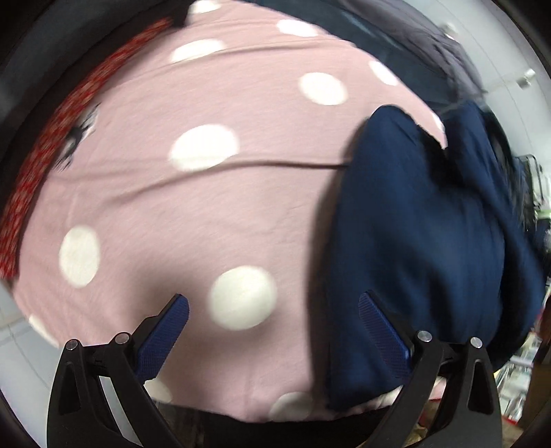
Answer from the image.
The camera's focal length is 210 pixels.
is the spot at [344, 67] nearer to camera compared to the pink polka-dot table @ [207, 214] -> no
how far away is the pink polka-dot table @ [207, 214] from the spot at [344, 67]
Use m. Reply in plain English. -> In the real scene, the spot at [344, 67] and the pink polka-dot table @ [207, 214] are separated by 0.380 m, point to point.
The spot at [223, 150] is how far from the camera in m? Reply in plain English. -> From the viewpoint of this photo, the spot at [223, 150] is 0.245 m away.
What's the depth of the spot at [140, 71] in this frame in m? Reply in plain English. -> The spot at [140, 71] appears at a camera distance of 0.219 m.
